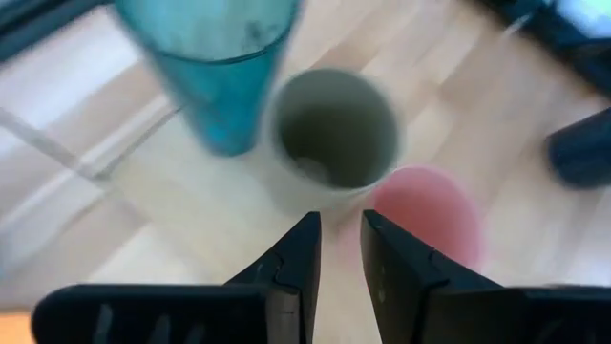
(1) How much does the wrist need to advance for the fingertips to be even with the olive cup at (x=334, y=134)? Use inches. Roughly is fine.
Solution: 5 inches along the approach axis.
